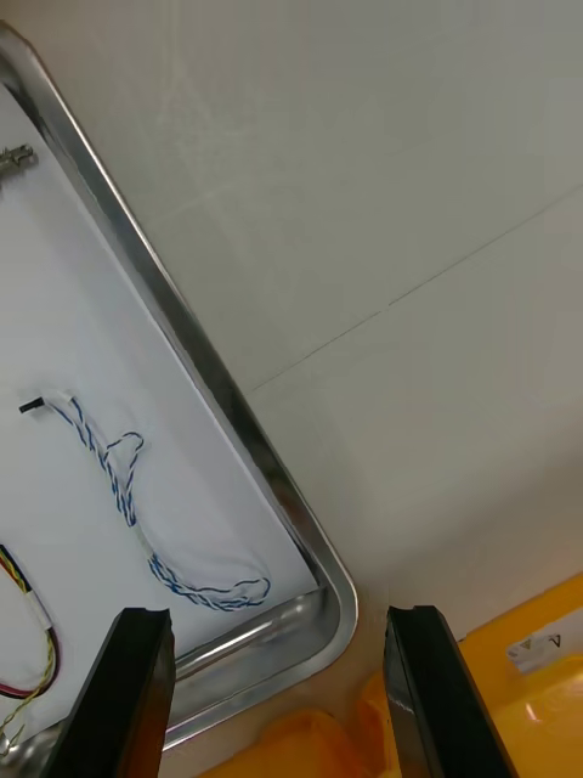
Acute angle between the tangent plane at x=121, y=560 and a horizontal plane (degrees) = 0
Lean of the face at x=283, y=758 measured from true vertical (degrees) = 2
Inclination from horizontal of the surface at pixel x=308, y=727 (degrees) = 73
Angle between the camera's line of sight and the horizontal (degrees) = 81
